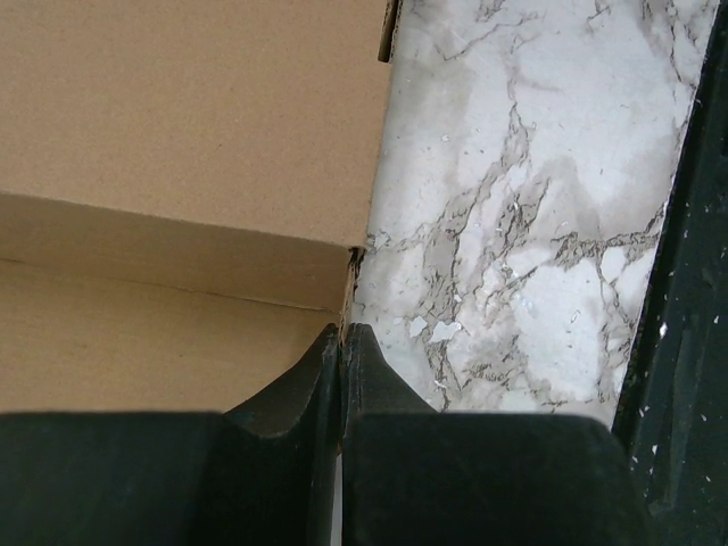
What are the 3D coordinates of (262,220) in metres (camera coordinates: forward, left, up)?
(0.115, 0.027, 0.015)

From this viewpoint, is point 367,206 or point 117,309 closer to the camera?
point 367,206

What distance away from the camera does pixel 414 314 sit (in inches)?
6.91

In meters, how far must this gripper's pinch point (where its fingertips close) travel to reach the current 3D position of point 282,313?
0.03

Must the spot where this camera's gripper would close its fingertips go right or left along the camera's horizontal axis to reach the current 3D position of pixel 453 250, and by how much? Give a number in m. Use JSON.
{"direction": "right", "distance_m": 0.042}

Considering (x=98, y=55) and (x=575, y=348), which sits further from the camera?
(x=575, y=348)

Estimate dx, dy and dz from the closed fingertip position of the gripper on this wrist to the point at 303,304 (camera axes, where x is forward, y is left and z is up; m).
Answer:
(0.011, 0.016, 0.009)

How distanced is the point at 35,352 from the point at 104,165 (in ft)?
0.27

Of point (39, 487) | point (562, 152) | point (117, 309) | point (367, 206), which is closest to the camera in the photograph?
point (39, 487)

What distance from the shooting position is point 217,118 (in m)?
0.12

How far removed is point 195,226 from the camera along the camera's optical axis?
0.12 m

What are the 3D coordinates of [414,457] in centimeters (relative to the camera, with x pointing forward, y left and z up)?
(3.1, -0.3, -1.3)

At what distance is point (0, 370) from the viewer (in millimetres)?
155

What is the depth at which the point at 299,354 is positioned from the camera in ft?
0.53

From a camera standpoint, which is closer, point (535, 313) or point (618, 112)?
point (535, 313)

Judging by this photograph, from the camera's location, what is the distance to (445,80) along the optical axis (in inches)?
8.31

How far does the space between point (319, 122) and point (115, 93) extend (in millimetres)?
57

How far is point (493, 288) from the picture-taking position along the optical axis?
18.2 centimetres

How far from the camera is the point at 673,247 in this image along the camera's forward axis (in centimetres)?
19.5

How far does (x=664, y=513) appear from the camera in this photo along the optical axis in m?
0.16

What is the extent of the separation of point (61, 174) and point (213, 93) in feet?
0.15

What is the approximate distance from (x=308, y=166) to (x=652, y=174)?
6.75 inches

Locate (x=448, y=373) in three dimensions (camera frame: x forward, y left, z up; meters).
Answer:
(0.170, -0.031, -0.036)

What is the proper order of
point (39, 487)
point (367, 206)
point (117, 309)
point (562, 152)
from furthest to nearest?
point (562, 152)
point (117, 309)
point (367, 206)
point (39, 487)

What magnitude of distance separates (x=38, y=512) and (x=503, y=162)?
0.662ft

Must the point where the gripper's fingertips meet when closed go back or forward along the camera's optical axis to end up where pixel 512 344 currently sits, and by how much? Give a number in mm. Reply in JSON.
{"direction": "forward", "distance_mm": 26}

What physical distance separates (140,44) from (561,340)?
6.99 inches
